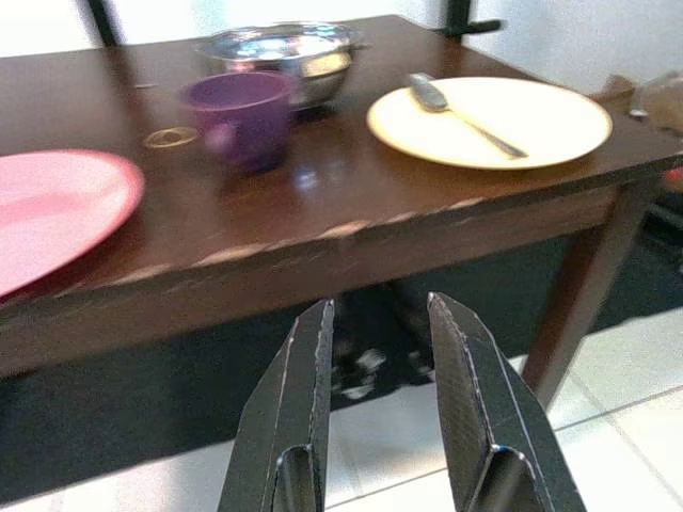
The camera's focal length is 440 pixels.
The camera depth at the spot at pixel x=513, y=459 is 7cm.
Relative to the camera, the spot at pixel x=271, y=136 sits at a depth of 37cm.
Relative to the camera, the spot at pixel x=455, y=190 sits at a depth of 36cm.
Of the spot at pixel x=286, y=159 and the spot at pixel x=470, y=356, nearest the camera position is the spot at pixel x=470, y=356.
In camera coordinates, the spot at pixel x=85, y=201 has a depth of 36cm.
